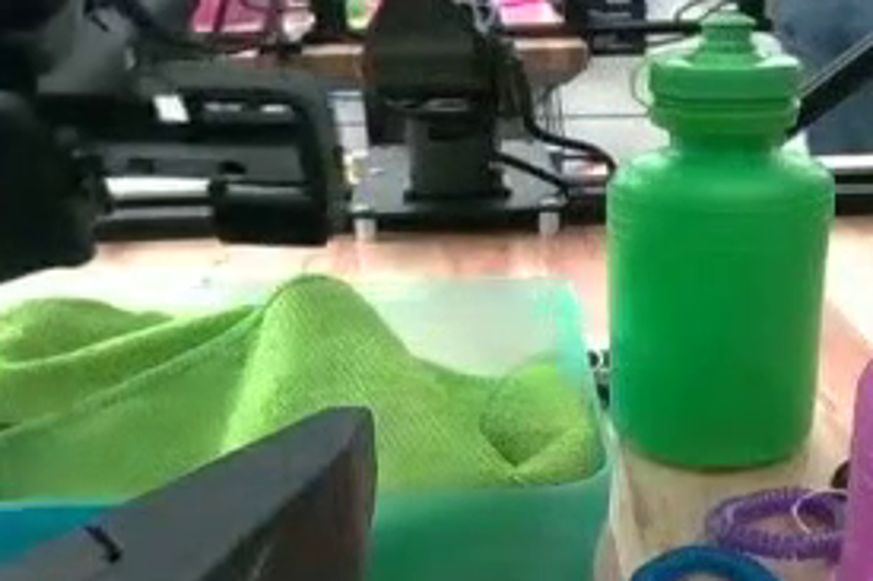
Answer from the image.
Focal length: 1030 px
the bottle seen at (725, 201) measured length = 18.3 centimetres
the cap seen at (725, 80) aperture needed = 5.6 centimetres
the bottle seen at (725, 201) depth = 38.1 centimetres
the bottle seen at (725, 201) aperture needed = 8.4 centimetres
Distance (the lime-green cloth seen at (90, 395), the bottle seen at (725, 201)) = 24.7 centimetres
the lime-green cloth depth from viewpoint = 38.3 centimetres
